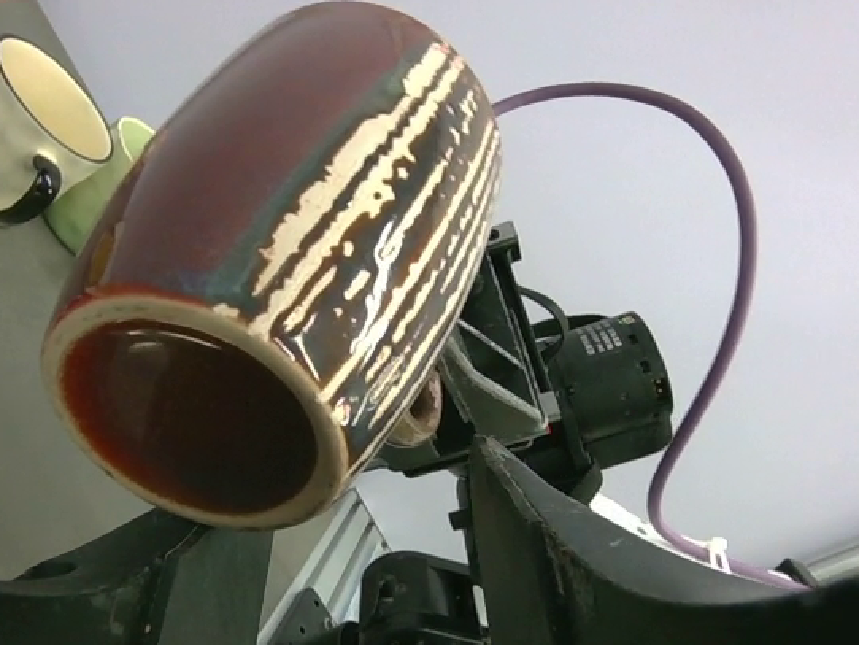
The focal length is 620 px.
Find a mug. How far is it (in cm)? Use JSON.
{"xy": [312, 243], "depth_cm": 8.0}
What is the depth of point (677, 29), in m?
0.587
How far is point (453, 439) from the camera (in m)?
0.211
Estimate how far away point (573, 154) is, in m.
0.627
